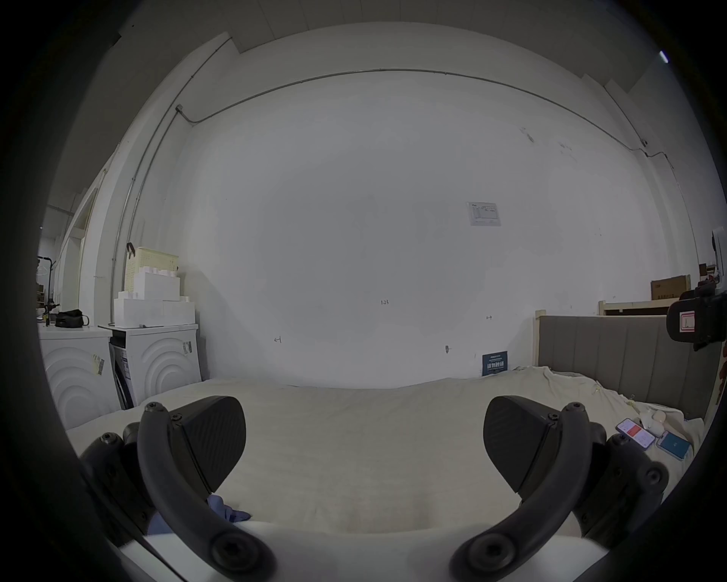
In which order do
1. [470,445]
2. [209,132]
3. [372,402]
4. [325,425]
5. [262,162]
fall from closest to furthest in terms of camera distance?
[470,445] → [325,425] → [372,402] → [262,162] → [209,132]

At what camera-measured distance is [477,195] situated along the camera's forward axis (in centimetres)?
116.0

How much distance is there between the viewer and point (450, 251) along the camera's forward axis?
3.780 ft

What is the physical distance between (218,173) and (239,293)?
1115 millimetres

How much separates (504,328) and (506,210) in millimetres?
756

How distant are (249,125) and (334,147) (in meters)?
1.013

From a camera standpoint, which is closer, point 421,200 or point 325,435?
point 325,435

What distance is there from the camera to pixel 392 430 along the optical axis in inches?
24.32

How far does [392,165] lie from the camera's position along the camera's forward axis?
1.225 meters

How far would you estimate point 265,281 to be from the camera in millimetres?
1239

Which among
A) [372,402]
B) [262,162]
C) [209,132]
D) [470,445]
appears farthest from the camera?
[209,132]

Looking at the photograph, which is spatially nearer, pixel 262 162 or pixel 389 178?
pixel 389 178

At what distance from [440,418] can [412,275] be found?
0.745 meters

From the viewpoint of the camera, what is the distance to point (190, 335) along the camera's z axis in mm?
1070

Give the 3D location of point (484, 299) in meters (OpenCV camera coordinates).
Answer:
(0.695, 0.045, 1.112)

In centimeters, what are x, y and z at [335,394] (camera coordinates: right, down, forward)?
(-14.2, 50.7, 97.4)

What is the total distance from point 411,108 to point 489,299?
1.534 m

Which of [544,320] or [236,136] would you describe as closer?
[544,320]

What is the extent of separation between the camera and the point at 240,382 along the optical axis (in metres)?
1.068

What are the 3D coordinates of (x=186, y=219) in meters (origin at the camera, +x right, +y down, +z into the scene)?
(-1.543, -0.629, 1.369)

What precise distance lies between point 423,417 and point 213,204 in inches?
76.65

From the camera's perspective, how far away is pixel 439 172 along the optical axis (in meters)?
1.193

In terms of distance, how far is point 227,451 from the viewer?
57 millimetres
